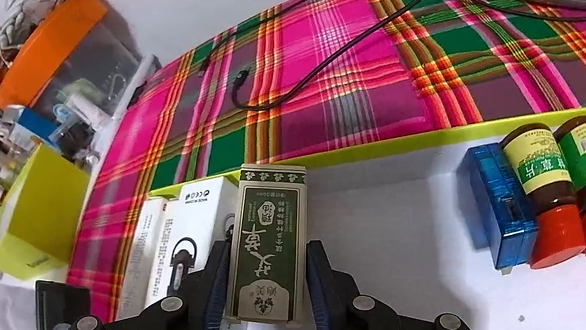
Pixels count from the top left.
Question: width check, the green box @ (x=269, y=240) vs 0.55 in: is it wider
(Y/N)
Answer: Y

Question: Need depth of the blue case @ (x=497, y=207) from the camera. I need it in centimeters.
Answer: 7.9 cm

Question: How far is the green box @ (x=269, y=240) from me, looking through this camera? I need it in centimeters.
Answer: 11.7 cm

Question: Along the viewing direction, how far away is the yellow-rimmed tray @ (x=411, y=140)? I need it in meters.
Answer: 0.113 m

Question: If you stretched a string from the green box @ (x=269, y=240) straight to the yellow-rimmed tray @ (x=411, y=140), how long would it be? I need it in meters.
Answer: 0.074 m

